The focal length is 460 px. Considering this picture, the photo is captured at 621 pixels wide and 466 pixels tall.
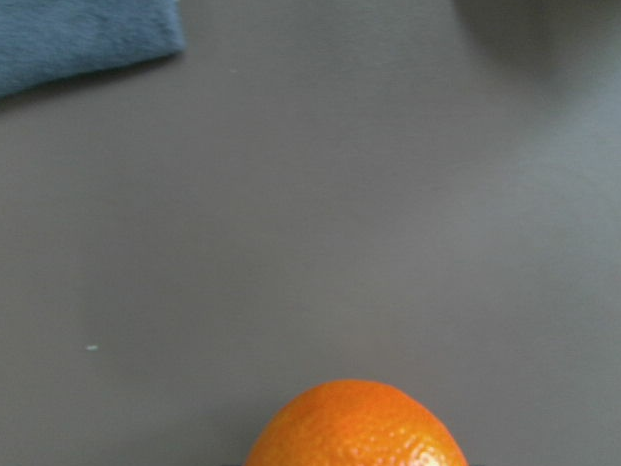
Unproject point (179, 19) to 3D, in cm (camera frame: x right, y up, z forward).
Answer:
(-5.7, 9.2, 19.9)

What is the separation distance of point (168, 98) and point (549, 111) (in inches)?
6.23

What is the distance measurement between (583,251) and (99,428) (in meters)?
0.205

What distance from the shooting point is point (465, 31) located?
19.2cm

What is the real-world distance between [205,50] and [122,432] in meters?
0.162

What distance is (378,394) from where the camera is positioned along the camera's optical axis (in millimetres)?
133

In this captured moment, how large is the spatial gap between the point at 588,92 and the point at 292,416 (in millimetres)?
171

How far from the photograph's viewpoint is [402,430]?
0.123m

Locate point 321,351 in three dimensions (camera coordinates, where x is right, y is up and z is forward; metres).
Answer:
(0.004, -0.047, 0.184)

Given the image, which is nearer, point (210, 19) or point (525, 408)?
point (525, 408)

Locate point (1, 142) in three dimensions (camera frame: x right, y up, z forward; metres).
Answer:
(-0.134, 0.039, 0.199)

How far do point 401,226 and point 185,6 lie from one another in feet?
0.435

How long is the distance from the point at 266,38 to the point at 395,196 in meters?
0.087

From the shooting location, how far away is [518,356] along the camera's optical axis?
0.588ft

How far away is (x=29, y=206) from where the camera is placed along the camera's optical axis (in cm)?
19.6

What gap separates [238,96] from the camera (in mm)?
195

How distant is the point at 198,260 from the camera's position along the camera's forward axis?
190 mm

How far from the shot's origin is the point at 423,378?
18.1 cm

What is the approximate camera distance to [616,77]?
0.614 feet
